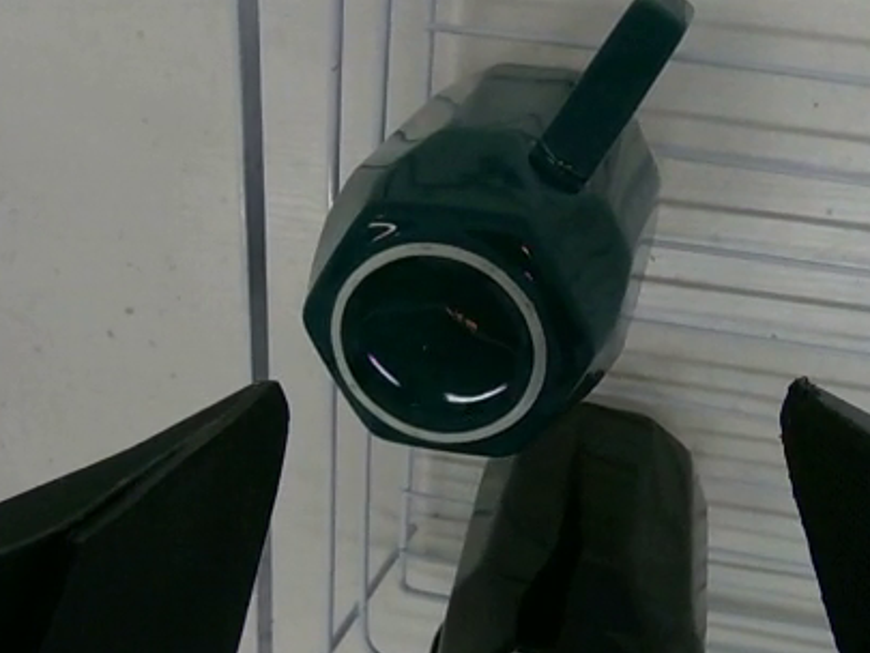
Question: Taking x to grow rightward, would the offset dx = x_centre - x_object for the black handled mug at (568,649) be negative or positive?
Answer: negative

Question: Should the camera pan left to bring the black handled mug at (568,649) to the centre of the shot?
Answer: no

